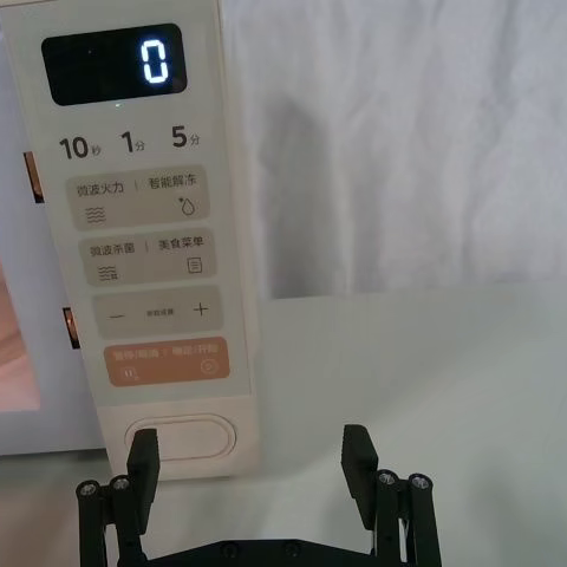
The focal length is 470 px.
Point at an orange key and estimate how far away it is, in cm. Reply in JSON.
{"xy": [165, 363], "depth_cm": 22.2}
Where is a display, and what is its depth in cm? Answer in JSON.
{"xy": [112, 64], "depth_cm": 17.3}
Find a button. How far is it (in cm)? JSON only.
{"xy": [181, 438], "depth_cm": 24.0}
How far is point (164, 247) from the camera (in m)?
0.200
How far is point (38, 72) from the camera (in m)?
0.174
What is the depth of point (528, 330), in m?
0.386
